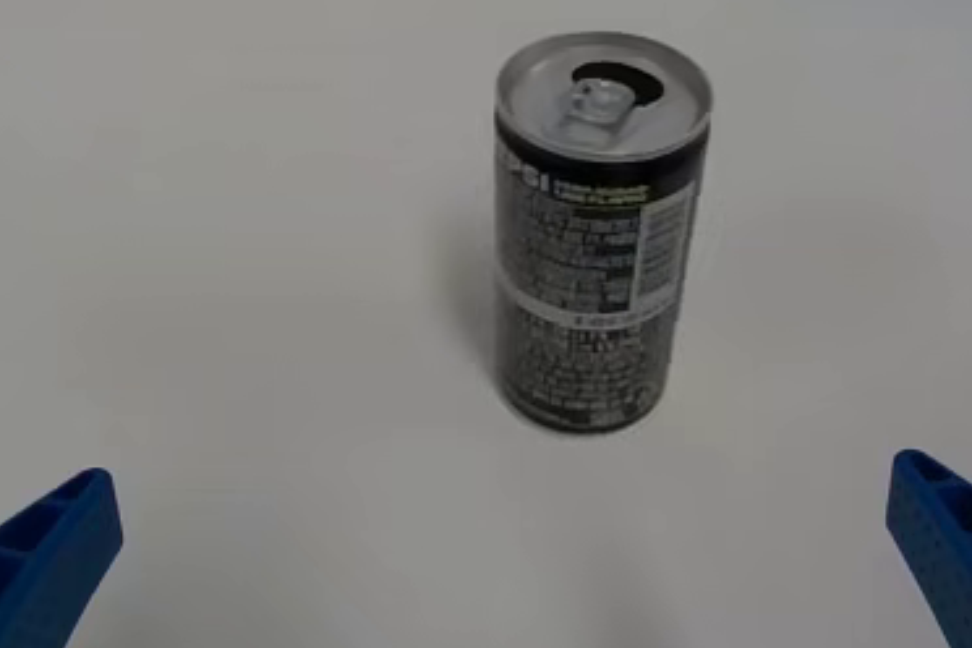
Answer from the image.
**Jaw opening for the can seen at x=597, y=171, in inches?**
I'd estimate 1.9 inches.

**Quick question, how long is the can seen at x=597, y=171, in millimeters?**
It's 106 millimeters long.

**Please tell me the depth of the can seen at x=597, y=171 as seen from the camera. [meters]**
Approximately 0.227 meters.

